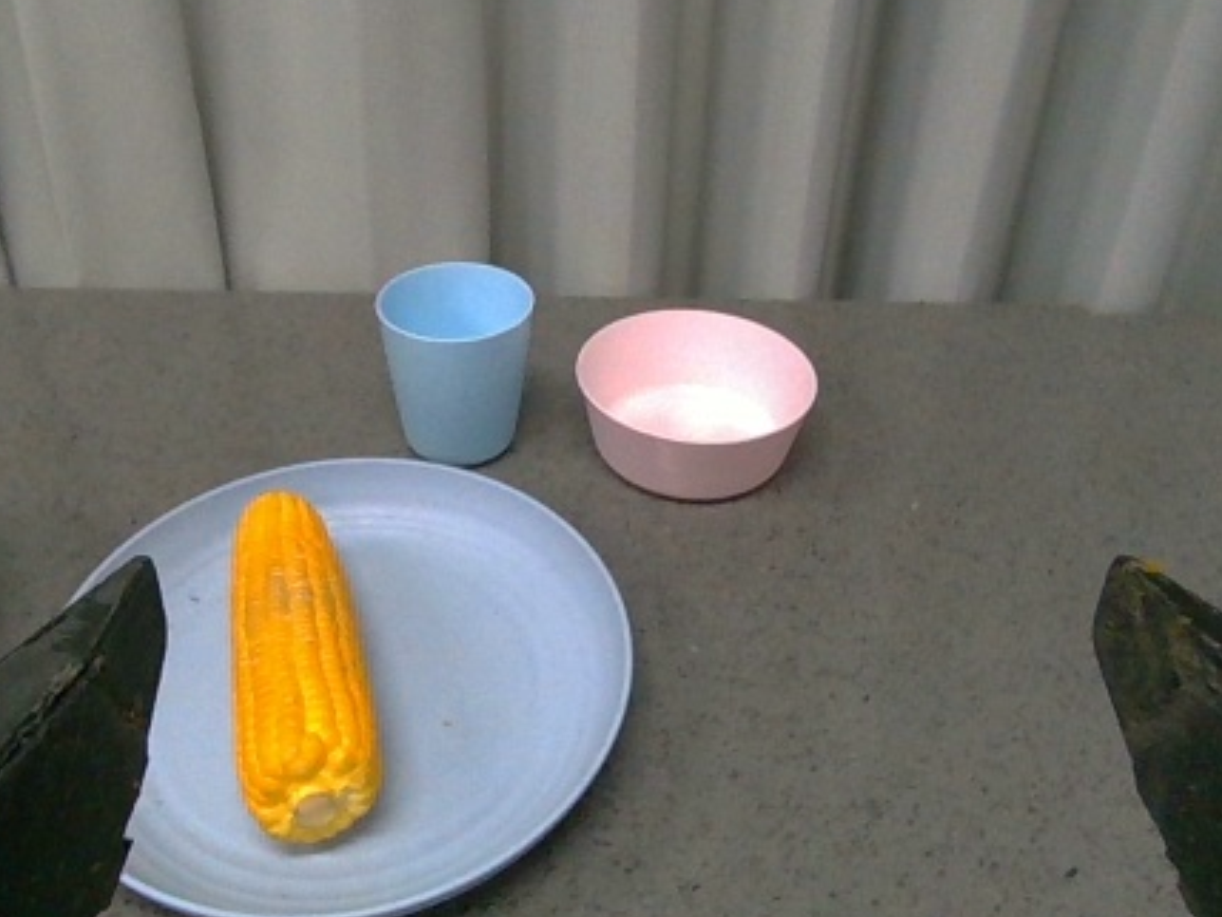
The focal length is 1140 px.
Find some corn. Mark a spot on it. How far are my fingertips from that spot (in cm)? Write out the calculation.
Where the fingertips would meet: at (600, 587), depth: about 10.0 cm
Corn: at (311, 761), depth: about 36.3 cm
Forward = object depth - fingertip depth = 36.3 - 10.0 = 26.3 cm
Right of the fingertips: about -7.2 cm
Down from the fingertips: about 11.5 cm
Distance = sqrt(forward^2 + right^2 + down^2) = sqrt(26.3^2 + (-7.2)^2 + 11.5^2) = 29.6 cm
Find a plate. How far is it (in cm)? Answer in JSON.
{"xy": [494, 619], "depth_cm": 47.4}
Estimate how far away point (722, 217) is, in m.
0.740
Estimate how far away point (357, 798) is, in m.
0.371
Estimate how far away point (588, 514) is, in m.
0.543
